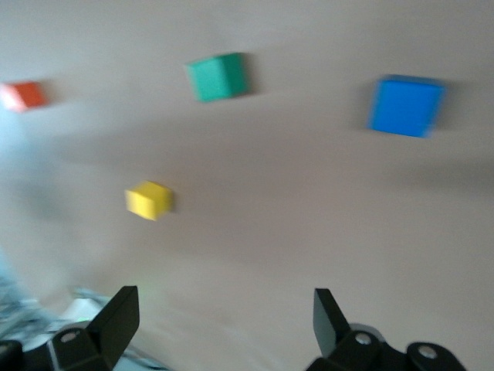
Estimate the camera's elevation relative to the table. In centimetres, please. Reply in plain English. The camera is at 36.3 centimetres.
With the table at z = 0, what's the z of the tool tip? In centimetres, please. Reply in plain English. The tips are 26.9 centimetres up.
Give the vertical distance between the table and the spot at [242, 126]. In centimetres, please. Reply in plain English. It's 0.0 centimetres up.
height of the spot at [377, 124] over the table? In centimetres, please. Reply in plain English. It's 4.6 centimetres up.
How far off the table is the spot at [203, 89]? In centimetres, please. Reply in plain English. Its height is 5.0 centimetres.
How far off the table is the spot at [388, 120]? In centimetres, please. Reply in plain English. It's 4.6 centimetres up.
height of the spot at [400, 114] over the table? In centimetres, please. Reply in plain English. It's 4.6 centimetres up.
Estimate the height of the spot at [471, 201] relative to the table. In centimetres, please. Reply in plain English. Its height is 0.0 centimetres.
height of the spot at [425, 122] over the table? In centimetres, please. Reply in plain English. Its height is 4.5 centimetres.
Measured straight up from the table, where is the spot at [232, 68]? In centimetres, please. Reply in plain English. It's 2.8 centimetres up.
